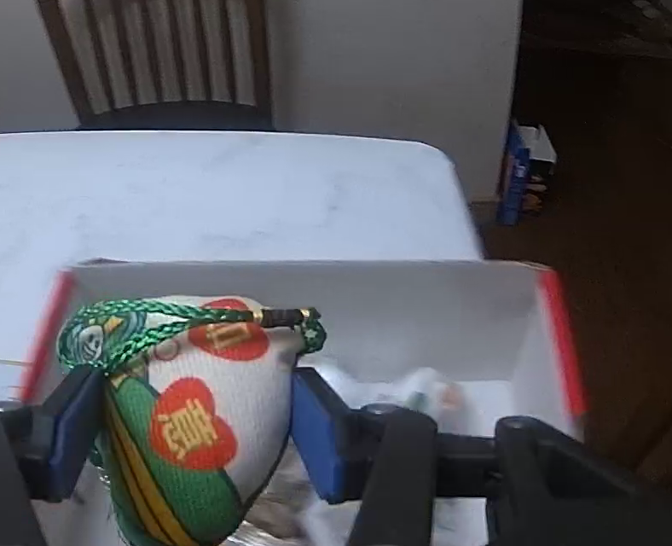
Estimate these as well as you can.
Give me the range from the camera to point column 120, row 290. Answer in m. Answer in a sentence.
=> Relative to the camera, point column 120, row 290 sits at a depth of 0.36 meters.
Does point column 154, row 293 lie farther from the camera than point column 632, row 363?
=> No
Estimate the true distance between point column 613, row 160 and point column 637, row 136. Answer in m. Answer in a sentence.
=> From point column 613, row 160 to point column 637, row 136 it is 0.21 meters.
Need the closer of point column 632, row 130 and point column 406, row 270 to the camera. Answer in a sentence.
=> Of the two, point column 632, row 130 and point column 406, row 270, the one nearest the camera is point column 406, row 270.
